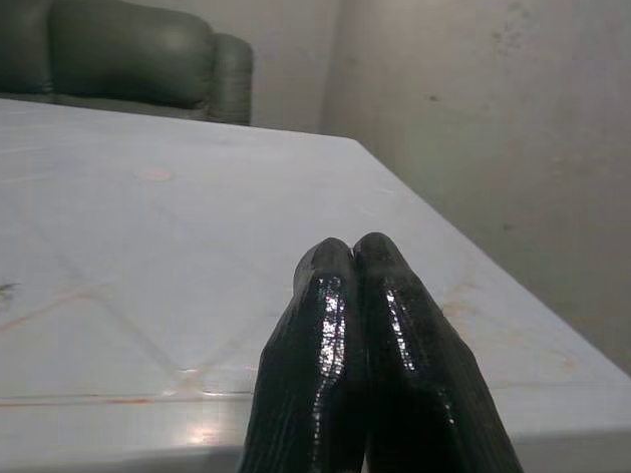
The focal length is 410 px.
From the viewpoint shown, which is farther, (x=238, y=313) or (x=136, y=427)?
(x=238, y=313)

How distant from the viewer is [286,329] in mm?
68

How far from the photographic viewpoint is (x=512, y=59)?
30.76 inches

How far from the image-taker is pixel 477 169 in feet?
2.77

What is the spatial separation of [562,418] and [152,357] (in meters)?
0.25

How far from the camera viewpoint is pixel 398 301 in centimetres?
7.0

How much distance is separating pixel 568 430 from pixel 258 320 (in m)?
0.20

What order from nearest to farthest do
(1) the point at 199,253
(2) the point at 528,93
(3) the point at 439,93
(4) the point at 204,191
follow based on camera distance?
(1) the point at 199,253, (4) the point at 204,191, (2) the point at 528,93, (3) the point at 439,93

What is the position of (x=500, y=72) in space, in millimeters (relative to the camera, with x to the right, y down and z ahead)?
(362, -322, 801)

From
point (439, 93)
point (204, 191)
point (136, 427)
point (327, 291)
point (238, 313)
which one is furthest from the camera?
point (439, 93)

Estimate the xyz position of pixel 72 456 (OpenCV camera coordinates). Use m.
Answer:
(-0.104, 0.095, 0.177)

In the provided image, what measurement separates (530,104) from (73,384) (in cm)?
82.3

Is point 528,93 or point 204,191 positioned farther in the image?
point 528,93

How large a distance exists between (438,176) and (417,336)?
939mm

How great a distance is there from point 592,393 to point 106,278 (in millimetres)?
342

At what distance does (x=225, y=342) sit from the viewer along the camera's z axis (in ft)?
0.84

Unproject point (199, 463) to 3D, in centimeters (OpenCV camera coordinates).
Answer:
(-5.3, 10.3, 18.6)

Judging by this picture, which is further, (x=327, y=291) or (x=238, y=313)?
(x=238, y=313)

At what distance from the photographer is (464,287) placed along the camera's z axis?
37.4cm

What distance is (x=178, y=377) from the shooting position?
226mm

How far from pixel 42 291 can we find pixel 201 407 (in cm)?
14.4

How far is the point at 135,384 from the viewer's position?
21.7cm

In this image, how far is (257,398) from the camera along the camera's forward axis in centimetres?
6.1
